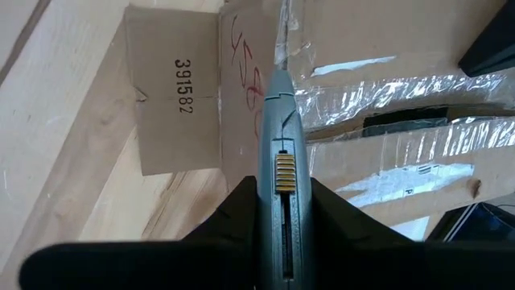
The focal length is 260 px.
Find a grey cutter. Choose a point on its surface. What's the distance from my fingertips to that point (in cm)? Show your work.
Where the fingertips would meet: pixel (281, 190), depth ≈ 10.9 cm
Grey cutter: pixel (280, 128), depth ≈ 8.6 cm
Ahead = object depth - fingertip depth = 8.6 - 10.9 = -2.3 cm
Right of the fingertips ≈ -0.3 cm
Down from the fingertips ≈ -2.4 cm
Straight-line distance = sqrt(ahead^2 + right^2 + down^2) = sqrt((-2.3)^2 + (-0.3)^2 + (-2.4)^2) = 3.3 cm
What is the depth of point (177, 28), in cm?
22.0
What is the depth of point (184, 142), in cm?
25.5
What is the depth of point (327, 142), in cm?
15.8
